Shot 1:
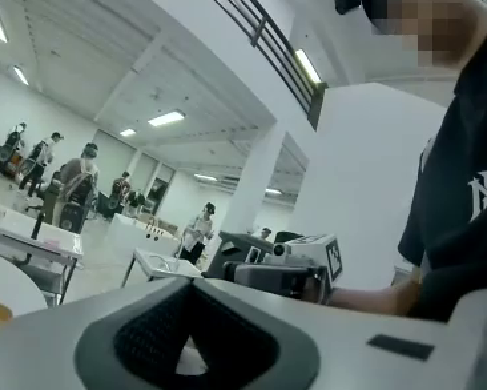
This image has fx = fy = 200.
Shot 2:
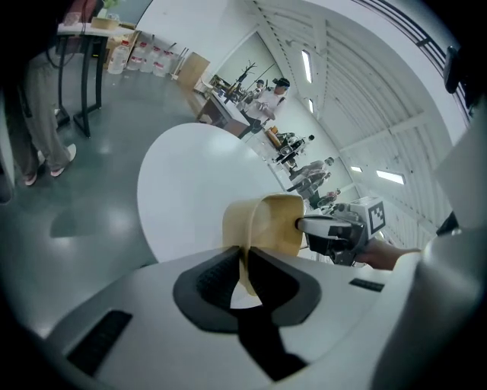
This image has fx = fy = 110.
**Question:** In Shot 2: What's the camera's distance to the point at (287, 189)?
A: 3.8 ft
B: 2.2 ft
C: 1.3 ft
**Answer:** A

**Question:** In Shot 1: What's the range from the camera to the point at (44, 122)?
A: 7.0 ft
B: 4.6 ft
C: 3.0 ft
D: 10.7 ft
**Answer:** D

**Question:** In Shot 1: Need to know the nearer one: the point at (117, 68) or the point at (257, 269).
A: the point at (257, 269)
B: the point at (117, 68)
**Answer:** A

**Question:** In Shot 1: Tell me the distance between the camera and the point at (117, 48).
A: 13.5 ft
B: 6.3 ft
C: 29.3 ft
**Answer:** B

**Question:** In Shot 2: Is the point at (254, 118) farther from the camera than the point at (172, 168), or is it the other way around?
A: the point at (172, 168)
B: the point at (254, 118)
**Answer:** B

